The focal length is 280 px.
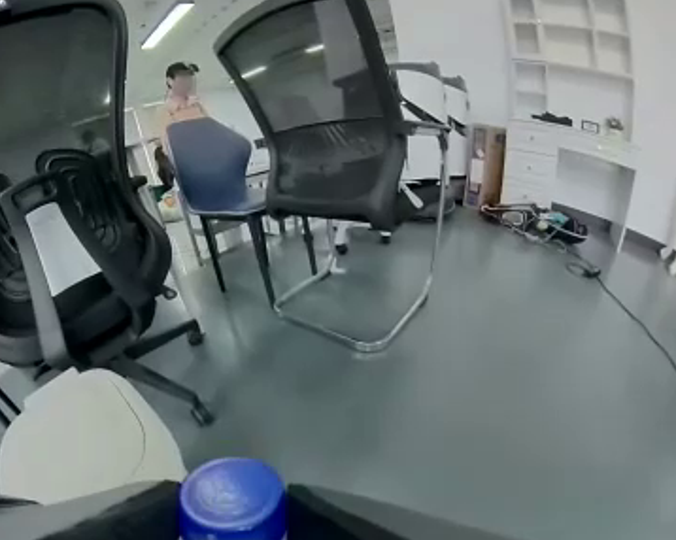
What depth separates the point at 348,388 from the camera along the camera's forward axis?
0.793 meters

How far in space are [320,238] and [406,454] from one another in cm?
139.8

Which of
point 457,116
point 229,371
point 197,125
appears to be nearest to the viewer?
point 229,371

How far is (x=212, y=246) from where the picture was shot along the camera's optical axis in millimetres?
1258

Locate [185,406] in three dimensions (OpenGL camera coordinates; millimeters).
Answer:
(-432, -397, -684)

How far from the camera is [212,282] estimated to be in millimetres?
1468

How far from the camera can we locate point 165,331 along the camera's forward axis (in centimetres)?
84.0

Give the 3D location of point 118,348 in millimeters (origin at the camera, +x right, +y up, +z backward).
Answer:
(-475, -156, -481)

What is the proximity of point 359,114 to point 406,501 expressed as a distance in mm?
905

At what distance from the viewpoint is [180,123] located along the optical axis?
114.1cm

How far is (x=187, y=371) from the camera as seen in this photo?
0.830m

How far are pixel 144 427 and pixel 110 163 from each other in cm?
54.2

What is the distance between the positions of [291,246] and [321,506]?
5.898ft

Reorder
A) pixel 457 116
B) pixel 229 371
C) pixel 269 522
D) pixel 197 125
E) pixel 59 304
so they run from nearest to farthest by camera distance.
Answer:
pixel 269 522 < pixel 59 304 < pixel 229 371 < pixel 197 125 < pixel 457 116

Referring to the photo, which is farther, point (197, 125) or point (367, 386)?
point (197, 125)

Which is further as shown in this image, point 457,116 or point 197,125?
point 457,116

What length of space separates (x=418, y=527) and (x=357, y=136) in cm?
84.2

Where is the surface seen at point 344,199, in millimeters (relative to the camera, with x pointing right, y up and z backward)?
(22, 197, -839)

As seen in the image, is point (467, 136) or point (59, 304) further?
point (467, 136)

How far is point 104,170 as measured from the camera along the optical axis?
0.464m

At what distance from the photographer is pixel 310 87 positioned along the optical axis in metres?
0.742

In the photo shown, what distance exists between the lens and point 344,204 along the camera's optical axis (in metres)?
0.829

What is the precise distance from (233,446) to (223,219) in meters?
0.847
